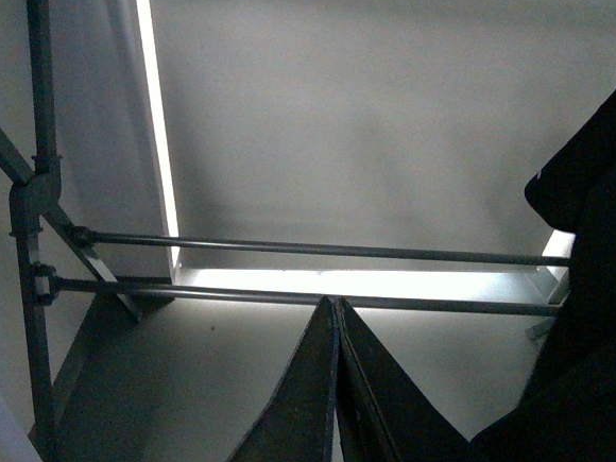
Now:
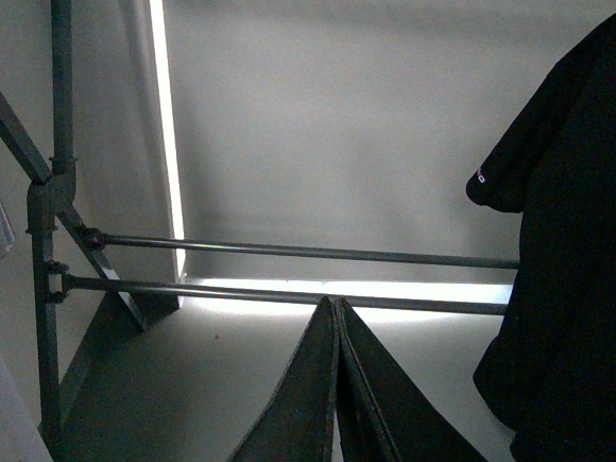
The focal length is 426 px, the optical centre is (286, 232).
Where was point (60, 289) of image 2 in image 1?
[47, 291]
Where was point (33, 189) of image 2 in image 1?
[15, 191]
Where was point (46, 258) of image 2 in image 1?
[31, 260]
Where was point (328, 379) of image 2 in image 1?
on the gripper
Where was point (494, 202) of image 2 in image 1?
moved
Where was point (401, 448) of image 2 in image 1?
on the gripper
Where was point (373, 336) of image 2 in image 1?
on the gripper
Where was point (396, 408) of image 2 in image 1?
on the gripper
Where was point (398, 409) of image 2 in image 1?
on the gripper
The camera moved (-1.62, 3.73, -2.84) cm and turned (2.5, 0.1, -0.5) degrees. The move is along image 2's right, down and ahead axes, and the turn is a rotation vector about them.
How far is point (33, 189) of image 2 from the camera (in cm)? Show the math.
Same point in image 1: (15, 191)
Lens distortion: small
Corrected for the turn = (15, 191) rotated by (-2.5, -0.1, 0.5) degrees = (15, 207)
Parallax in x = 15 − 33 = -18 px
Pixels from centre = 15 − 286 = -271 px
Depth = (focal length × move right − pixels from centre × move ahead) / parallax = (426 × (-1.62) − (-271) × (-2.84)) / (-18) = (-690.12 − 769.64) / (-18) = -1459.76 / (-18) = 81.1 cm
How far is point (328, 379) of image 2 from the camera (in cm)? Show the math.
Same point in image 1: it moves with the camera, so can't triangulate
Depth by eye ≈ 7.2 cm
